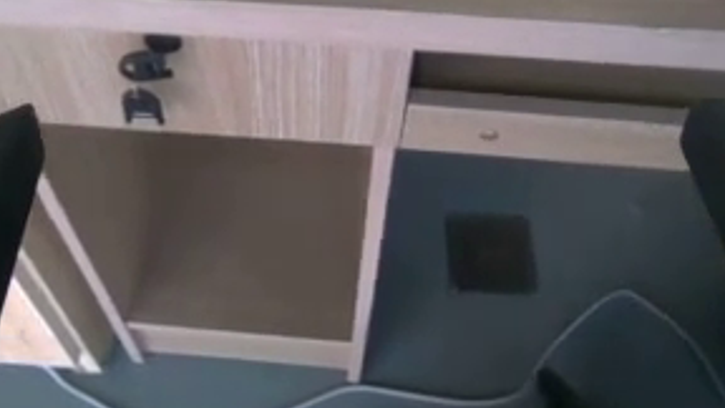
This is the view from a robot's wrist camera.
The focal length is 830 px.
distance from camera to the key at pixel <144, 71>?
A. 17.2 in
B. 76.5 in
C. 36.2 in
A
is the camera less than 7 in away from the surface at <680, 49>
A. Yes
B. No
B
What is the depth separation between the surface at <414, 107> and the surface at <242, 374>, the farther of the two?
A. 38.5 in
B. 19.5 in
B
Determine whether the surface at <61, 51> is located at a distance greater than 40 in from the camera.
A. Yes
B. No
B
